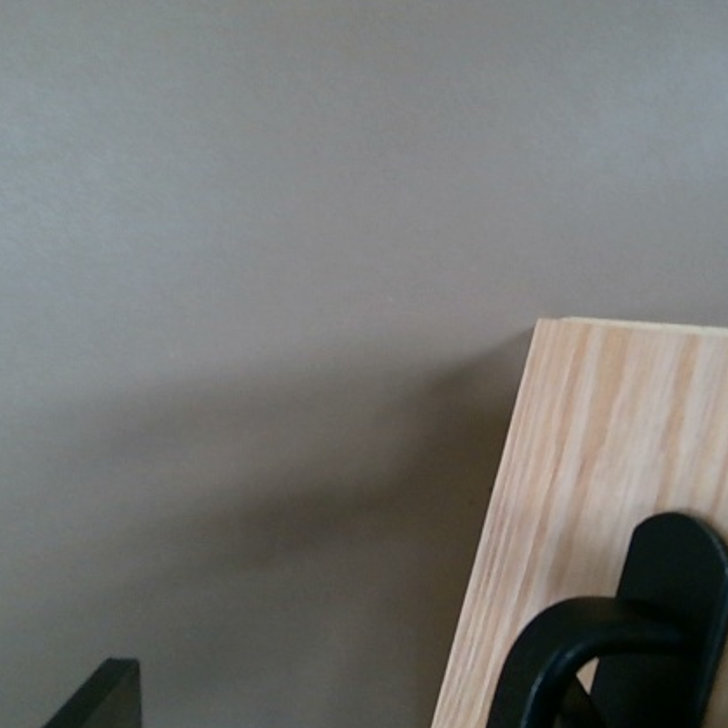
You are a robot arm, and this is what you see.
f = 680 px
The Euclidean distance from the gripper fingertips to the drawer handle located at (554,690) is 55 millimeters.
